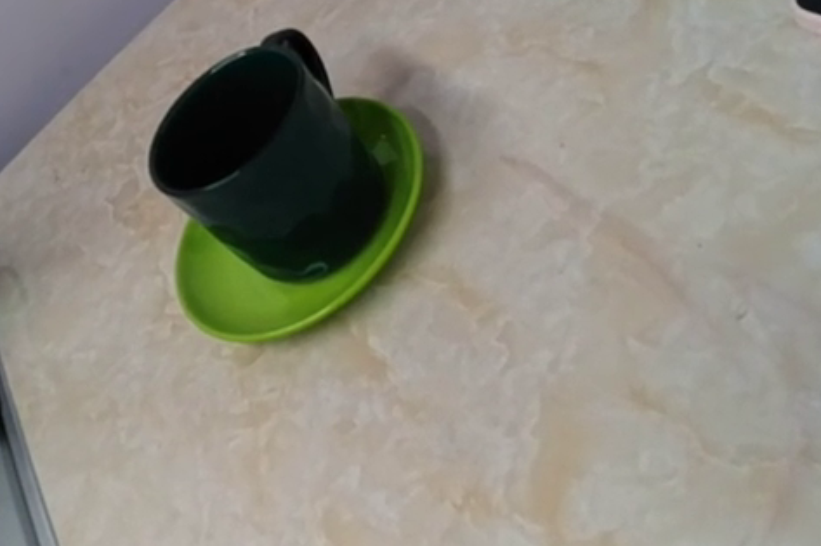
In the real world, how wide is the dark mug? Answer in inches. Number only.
3.3
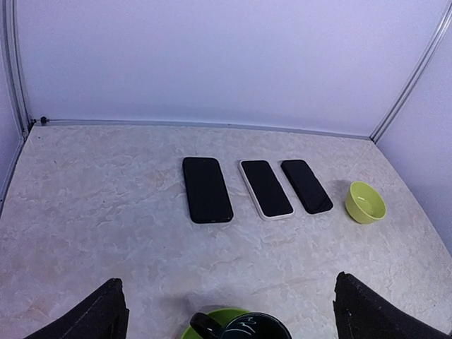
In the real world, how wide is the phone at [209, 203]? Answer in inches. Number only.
3.0
